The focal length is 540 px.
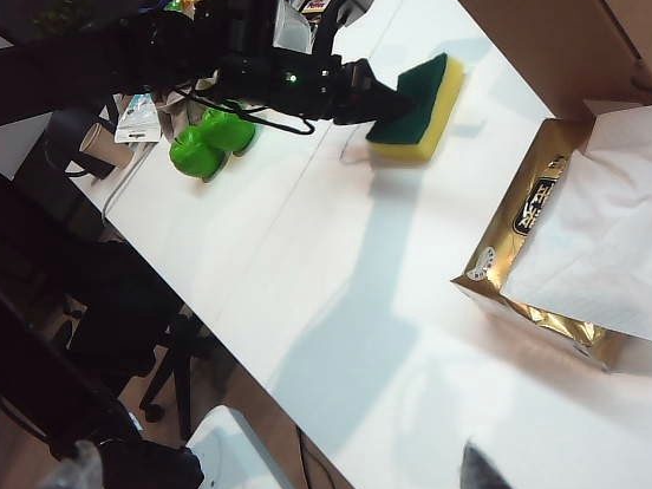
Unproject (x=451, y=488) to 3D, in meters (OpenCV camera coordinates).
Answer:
(0.084, 0.163, 0.359)

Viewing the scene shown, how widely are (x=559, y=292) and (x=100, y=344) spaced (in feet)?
5.822

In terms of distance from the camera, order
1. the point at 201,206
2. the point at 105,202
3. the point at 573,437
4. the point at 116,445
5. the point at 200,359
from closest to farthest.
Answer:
the point at 573,437 < the point at 116,445 < the point at 201,206 < the point at 105,202 < the point at 200,359

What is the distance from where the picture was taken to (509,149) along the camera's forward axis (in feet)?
1.489

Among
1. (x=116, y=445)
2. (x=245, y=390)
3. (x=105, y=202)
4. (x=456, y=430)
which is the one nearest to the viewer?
(x=456, y=430)

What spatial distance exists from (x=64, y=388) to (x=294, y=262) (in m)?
0.260

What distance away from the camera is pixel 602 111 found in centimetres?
33.1

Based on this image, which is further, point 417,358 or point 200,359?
point 200,359

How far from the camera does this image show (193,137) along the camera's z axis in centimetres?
85.3

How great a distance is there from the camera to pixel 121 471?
48.6 centimetres

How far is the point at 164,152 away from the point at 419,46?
2.242 feet

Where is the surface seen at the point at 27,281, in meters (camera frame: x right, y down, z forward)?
(-1.902, 0.237, 3.475)

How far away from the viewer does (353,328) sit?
1.616ft

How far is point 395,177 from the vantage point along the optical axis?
0.549m

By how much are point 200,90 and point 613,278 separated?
0.381 meters

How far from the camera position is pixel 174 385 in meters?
2.226

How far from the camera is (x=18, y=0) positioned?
298.1cm

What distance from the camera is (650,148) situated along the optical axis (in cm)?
29.7

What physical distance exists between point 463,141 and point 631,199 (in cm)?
22.2

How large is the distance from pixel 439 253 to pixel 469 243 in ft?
0.095

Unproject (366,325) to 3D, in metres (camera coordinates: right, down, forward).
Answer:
(0.037, 0.073, 0.484)

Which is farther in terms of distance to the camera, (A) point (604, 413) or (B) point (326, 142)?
(B) point (326, 142)

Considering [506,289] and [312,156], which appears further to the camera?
[312,156]
